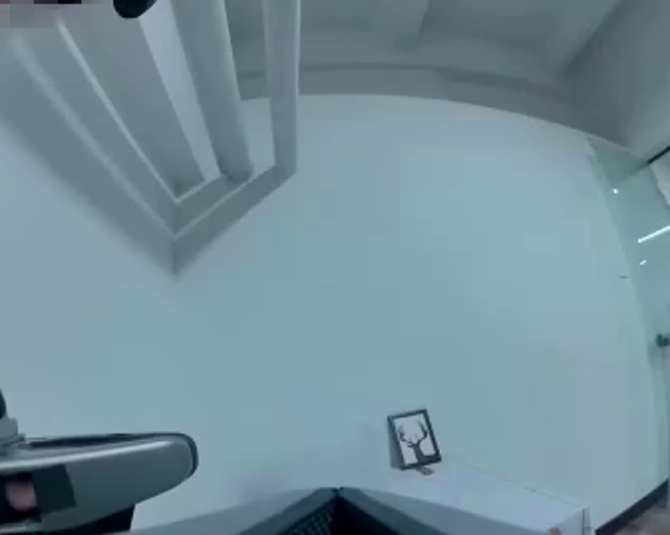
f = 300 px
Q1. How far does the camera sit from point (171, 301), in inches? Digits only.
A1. 40.9

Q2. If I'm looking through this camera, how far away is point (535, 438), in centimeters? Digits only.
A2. 91.7

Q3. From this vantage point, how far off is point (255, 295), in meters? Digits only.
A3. 1.080

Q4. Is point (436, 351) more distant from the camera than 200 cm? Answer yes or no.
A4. No.

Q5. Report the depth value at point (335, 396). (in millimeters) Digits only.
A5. 960

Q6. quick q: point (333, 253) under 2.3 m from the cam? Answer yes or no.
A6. Yes.

